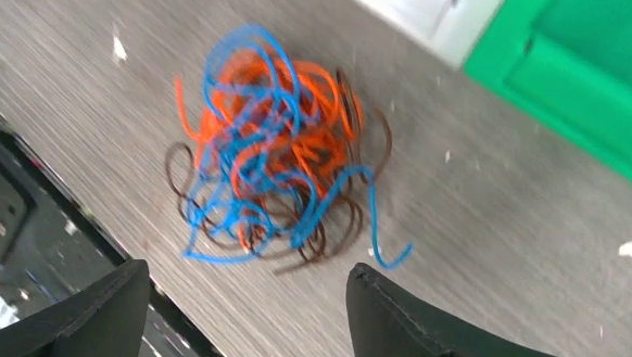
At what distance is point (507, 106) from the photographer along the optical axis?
218 millimetres

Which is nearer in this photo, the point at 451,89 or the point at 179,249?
the point at 451,89

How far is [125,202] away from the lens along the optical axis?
288mm

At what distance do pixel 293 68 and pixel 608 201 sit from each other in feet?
0.464

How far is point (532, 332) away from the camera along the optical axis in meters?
0.223

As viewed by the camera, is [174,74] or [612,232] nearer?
[612,232]

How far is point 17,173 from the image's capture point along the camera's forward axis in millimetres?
313

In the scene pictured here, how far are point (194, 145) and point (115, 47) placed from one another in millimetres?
81

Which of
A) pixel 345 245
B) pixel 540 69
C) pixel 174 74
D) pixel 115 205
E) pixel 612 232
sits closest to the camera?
pixel 540 69

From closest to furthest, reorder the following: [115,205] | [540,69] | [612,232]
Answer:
[540,69] < [612,232] < [115,205]

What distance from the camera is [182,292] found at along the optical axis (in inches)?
11.06

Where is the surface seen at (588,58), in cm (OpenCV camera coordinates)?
(10.7, -4.7, 20.5)

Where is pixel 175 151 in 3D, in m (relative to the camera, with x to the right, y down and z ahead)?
(-0.083, -0.016, 0.272)

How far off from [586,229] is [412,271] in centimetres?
7.5

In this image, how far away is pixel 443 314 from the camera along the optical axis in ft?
0.335

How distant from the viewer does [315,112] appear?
0.207 m

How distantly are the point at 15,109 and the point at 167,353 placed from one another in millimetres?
201

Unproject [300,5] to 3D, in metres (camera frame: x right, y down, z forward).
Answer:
(-0.009, -0.085, 0.241)

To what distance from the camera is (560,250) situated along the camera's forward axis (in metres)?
0.217

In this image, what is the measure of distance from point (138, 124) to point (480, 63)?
192mm

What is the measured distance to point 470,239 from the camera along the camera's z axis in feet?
0.746

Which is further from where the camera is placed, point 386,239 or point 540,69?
point 386,239

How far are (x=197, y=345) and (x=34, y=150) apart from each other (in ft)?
0.582
